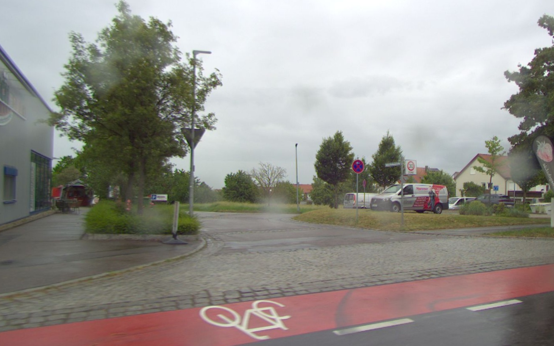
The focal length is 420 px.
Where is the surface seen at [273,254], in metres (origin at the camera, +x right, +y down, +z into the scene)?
(-0.06, 1.74, 9.22)

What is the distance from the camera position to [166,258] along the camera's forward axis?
28.8 feet

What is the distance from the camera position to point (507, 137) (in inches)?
650

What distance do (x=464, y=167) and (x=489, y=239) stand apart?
6622 centimetres

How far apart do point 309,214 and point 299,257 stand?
1367 cm

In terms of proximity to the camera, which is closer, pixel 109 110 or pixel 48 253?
pixel 48 253

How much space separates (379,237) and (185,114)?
22.8 feet

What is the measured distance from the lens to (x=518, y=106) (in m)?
15.5

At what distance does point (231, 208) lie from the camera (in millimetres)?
37770

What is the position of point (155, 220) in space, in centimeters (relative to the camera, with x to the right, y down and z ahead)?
(-361, 139, 1291)

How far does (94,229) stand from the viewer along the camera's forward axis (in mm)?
12352

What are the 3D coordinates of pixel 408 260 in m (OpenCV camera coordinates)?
(2.60, 1.68, 8.02)

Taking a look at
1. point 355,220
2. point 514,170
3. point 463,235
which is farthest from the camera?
point 514,170

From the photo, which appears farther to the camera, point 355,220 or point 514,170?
point 514,170

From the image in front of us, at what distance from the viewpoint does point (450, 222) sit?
54.8 feet

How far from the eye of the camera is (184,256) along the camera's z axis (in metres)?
9.18

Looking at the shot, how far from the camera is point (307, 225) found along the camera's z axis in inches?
690

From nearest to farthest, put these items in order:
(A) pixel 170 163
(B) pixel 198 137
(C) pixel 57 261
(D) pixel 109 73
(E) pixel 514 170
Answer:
(C) pixel 57 261 < (D) pixel 109 73 < (B) pixel 198 137 < (A) pixel 170 163 < (E) pixel 514 170

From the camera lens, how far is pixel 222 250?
396 inches

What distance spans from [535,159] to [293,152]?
84.0ft

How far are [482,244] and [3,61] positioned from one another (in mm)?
15770

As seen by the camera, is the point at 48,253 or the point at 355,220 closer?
the point at 48,253

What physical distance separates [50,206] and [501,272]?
90.6 feet
